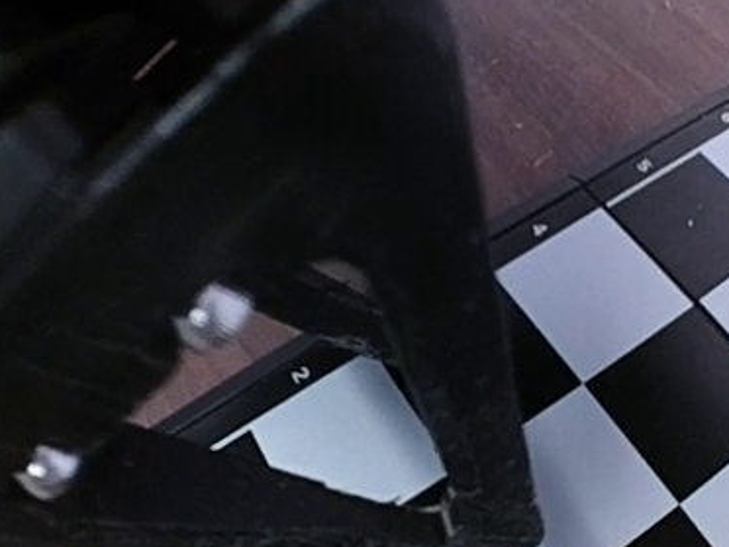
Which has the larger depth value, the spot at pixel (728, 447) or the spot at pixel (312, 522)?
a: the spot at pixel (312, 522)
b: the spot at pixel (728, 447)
b
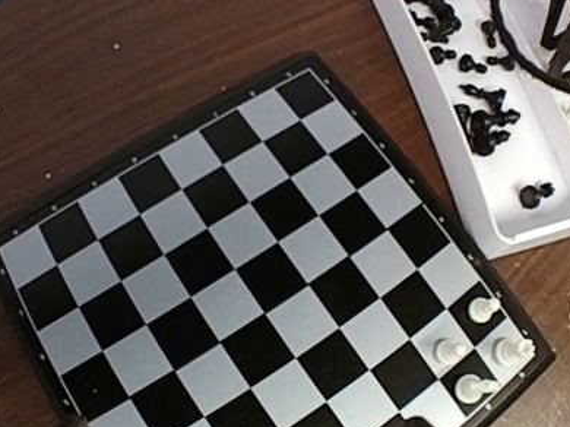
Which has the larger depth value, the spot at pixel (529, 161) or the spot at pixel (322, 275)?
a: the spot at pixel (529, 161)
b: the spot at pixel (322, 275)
a
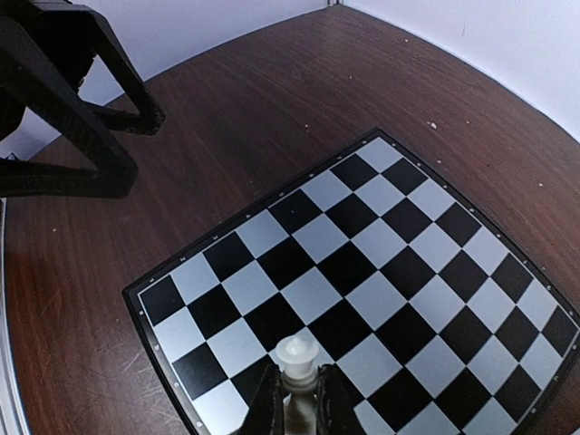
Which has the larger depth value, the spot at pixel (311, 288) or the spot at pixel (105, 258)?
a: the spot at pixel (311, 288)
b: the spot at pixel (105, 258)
b
